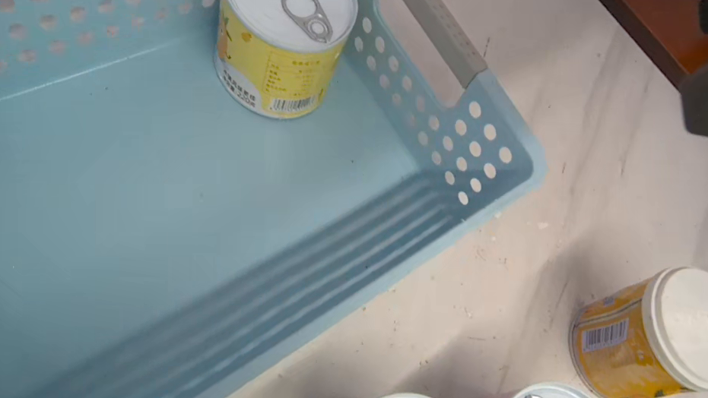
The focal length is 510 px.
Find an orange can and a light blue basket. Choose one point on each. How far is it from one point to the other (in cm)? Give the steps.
Orange can: at (663, 339), depth ≈ 27.3 cm
Light blue basket: at (39, 244), depth ≈ 26.1 cm
Offset across the image ≈ 32.8 cm
Depth offset = 27.3 − 26.1 = 1.2 cm
Straight-line distance = √(offset across the image² + depth offset²) = √(32.8² + 1.2²) = 32.8 cm
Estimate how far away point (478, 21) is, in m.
0.413
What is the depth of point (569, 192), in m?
0.384
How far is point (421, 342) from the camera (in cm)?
31.0
